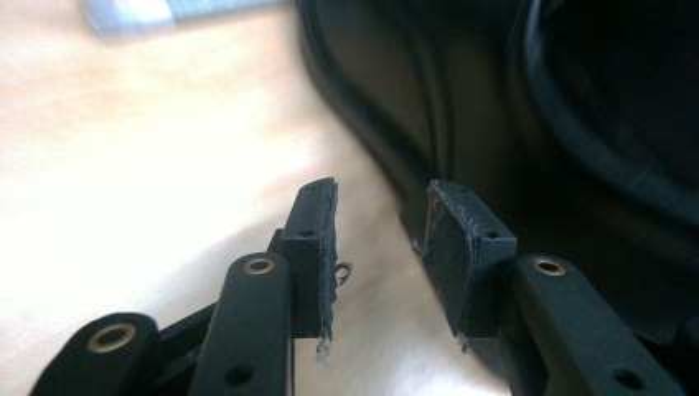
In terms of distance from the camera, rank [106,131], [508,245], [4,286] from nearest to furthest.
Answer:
1. [508,245]
2. [4,286]
3. [106,131]

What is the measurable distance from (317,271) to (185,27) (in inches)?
6.92

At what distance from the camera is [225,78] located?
17.8cm

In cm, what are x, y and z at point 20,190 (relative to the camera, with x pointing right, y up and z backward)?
(-12.3, 0.3, -13.3)

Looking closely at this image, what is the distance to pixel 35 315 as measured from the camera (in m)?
0.115

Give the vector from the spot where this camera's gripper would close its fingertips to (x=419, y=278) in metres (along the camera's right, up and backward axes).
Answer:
(0.021, -0.027, -0.043)

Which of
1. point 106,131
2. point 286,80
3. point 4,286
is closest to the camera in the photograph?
point 4,286

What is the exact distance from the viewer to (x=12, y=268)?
12.0 centimetres

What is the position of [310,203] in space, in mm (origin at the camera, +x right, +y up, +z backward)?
(-10, -1, -90)

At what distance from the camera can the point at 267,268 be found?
72 millimetres

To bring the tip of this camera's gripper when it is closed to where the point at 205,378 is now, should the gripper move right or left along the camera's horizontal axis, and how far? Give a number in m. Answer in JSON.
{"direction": "left", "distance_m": 0.029}

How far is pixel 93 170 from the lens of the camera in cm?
14.2

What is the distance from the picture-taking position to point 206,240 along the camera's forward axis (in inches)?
5.40

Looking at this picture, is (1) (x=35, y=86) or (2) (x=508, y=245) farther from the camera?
(1) (x=35, y=86)

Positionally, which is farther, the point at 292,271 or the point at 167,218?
the point at 167,218

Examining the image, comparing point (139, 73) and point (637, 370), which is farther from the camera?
point (139, 73)

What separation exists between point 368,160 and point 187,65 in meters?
0.102

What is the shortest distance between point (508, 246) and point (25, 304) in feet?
0.481

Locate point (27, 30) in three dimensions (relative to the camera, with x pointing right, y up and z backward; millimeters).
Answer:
(-153, 80, -169)

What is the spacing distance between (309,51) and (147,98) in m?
0.086

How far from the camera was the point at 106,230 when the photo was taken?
0.132m

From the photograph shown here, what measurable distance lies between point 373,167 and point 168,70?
0.111 meters

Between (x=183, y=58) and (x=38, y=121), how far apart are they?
0.068 meters

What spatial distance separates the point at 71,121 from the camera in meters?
0.151

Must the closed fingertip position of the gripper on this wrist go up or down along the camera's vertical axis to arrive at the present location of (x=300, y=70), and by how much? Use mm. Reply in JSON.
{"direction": "up", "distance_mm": 76}

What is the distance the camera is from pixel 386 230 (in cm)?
16.1

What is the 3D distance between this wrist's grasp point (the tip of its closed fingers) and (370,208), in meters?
0.050
